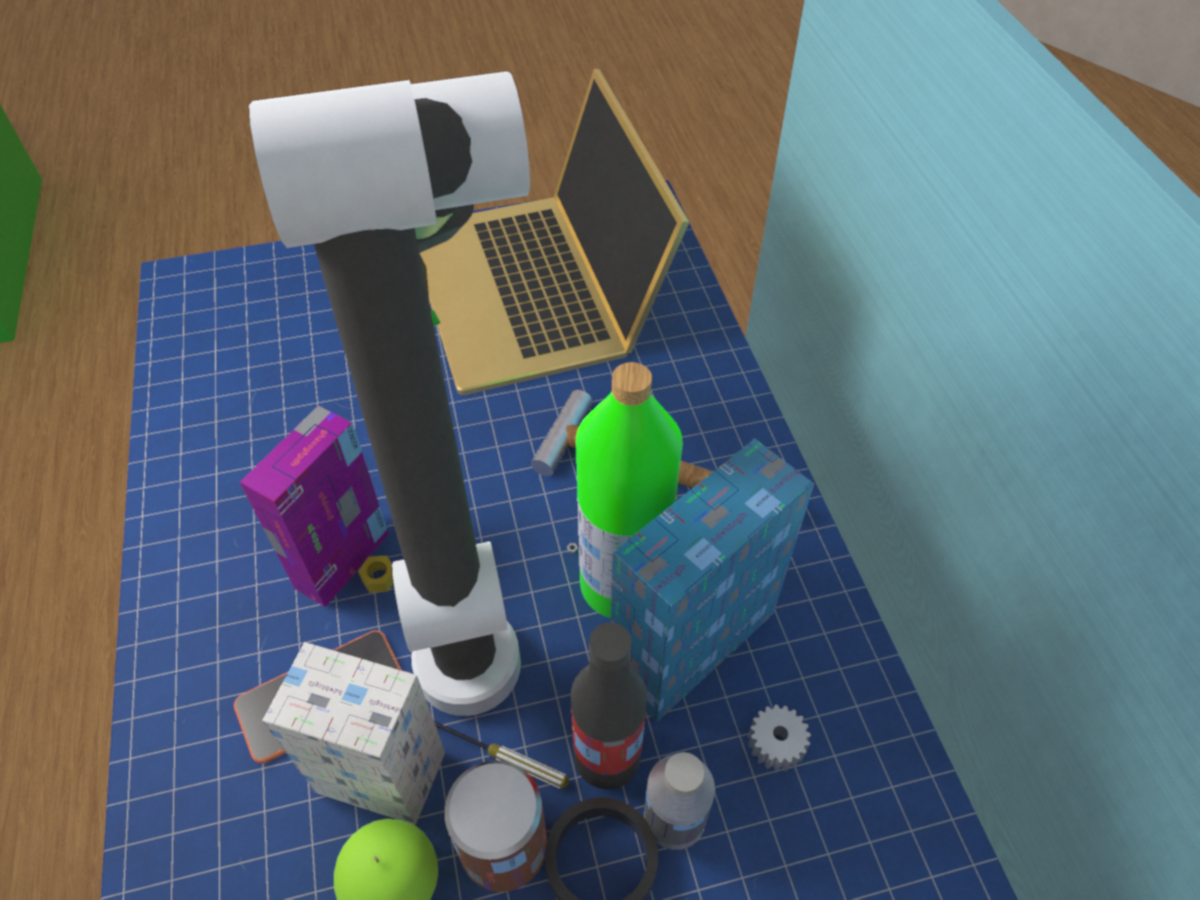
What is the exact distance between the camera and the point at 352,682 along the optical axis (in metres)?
0.72

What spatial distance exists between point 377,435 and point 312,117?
0.22 meters

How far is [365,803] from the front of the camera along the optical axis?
80.6 centimetres

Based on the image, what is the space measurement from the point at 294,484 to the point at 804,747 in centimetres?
50.5

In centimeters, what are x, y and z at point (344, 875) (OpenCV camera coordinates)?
(-19.8, 32.9, 72.7)

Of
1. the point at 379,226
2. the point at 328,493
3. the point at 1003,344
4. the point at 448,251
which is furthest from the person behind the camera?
the point at 448,251

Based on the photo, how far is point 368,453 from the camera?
1.06m

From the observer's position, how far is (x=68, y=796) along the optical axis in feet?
5.39

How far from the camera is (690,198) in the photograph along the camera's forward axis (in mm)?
2662

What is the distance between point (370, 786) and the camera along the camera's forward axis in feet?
2.48

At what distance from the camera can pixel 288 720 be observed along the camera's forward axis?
699 mm

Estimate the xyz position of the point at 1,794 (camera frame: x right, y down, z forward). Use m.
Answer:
(-1.047, 0.603, 1.646)

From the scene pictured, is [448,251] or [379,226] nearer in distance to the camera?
[379,226]

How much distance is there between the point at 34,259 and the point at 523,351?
199.5cm

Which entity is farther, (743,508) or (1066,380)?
(1066,380)

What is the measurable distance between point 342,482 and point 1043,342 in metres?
0.67

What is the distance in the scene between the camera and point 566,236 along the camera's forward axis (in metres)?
1.27
